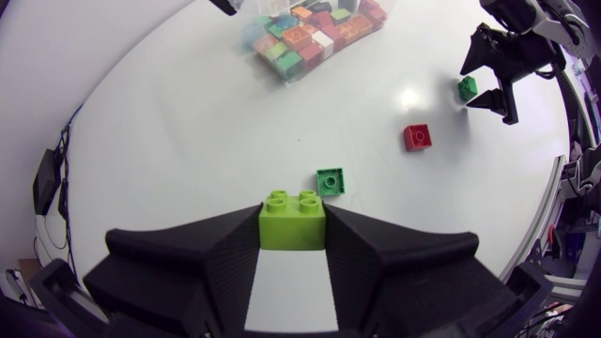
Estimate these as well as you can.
Pick the nearer of the lime brick at (292, 225) and pixel (302, 137).
The lime brick at (292, 225)

Say how far the lime brick at (292, 225) is from pixel (287, 313). In cm, please.
23.1 centimetres

Work out how far pixel (388, 71) is from the camera's viewpoint. In cm, please.
29.5 centimetres

Let me know the depth of pixel (300, 238). In cm, please.
9.6 centimetres

Let me check the distance from pixel (439, 178) to pixel (300, 238). In cm, please.
25.8 centimetres

